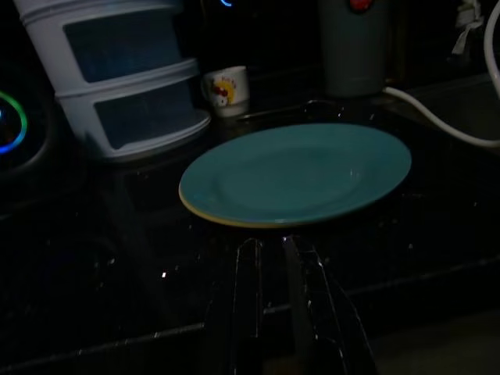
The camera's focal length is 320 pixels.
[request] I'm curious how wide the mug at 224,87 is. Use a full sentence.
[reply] In reality, the mug at 224,87 is 8.6 cm wide.
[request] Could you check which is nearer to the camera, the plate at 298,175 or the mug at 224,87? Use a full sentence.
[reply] Of the plate at 298,175 and the mug at 224,87, the camera is closer to the plate.
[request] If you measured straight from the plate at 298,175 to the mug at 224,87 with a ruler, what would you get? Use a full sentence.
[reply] Going straight from the plate at 298,175 to the mug at 224,87 covers 33.3 cm.
